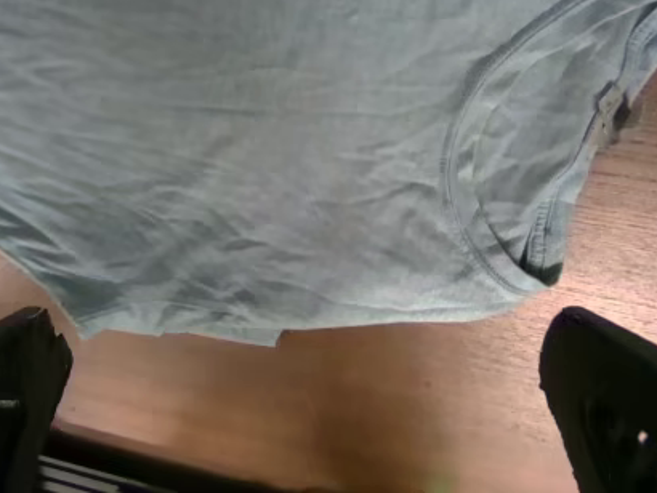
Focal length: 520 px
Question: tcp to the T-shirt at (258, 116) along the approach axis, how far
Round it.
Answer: approx. 23 cm

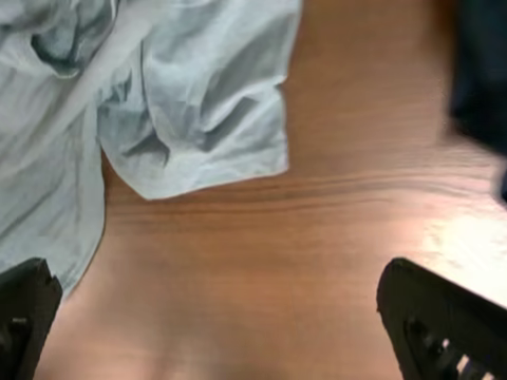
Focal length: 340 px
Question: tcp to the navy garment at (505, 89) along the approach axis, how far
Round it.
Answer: approx. 10 cm

